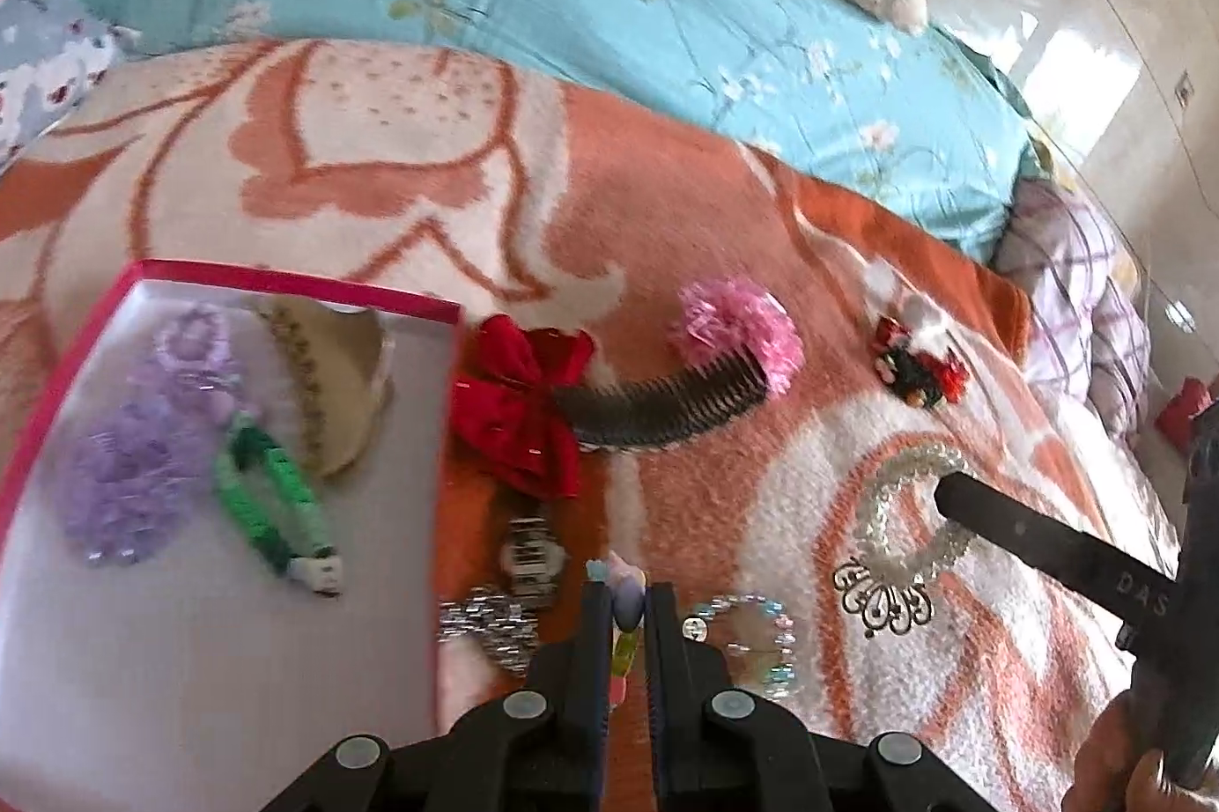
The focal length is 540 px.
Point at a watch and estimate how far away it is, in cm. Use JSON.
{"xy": [533, 556], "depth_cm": 24.8}
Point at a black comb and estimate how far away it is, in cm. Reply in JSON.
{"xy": [661, 406], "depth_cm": 31.4}
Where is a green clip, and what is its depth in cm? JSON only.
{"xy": [269, 498], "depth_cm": 19.4}
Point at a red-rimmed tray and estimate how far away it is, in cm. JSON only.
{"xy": [211, 666], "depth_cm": 15.2}
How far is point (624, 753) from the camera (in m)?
0.19
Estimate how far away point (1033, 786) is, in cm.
21.4
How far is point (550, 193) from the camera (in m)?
0.42
